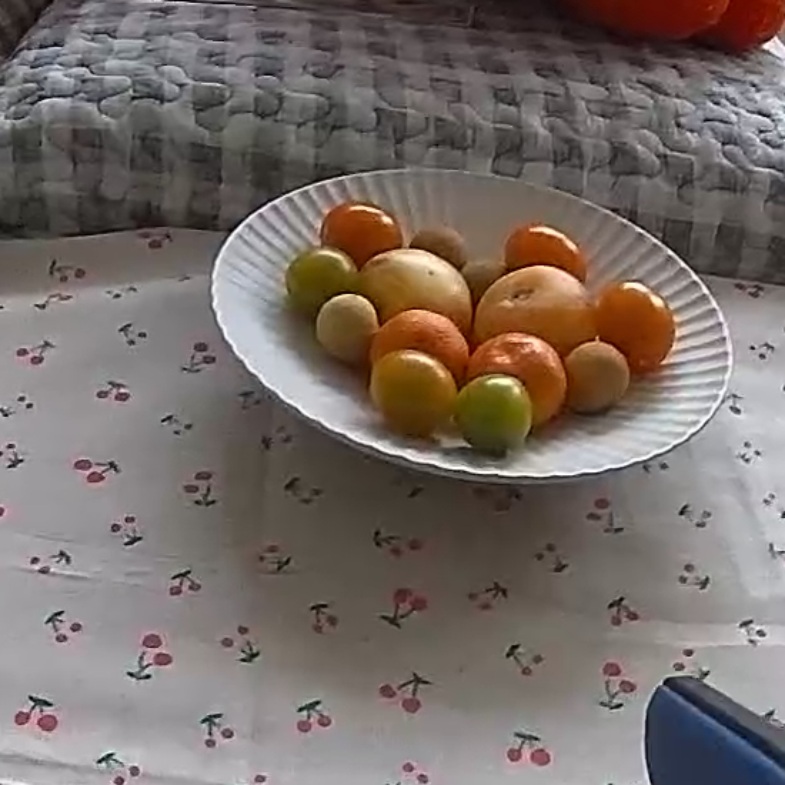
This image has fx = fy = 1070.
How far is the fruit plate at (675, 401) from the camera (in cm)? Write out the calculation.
Real size: about 21.0 cm
Edges: (211, 289), (731, 363)
Size in pixels = sqrt((731 - 211)^2 + (363 - 289)^2) = 525 px
Depth = focal length * real size / size in pixels = 1070 * 21.0 / 525 = 42.8 cm
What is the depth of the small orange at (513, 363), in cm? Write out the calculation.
Real size: about 3.7 cm
Edges: (484, 342), (564, 400)
Size in pixels = sqrt((564 - 484)^2 + (400 - 342)^2) = 99 px
Depth = focal length * real size / size in pixels = 1070 * 3.7 / 99 = 40.0 cm
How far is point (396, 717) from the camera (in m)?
0.323
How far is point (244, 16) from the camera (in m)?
0.575
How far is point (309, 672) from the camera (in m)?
0.334
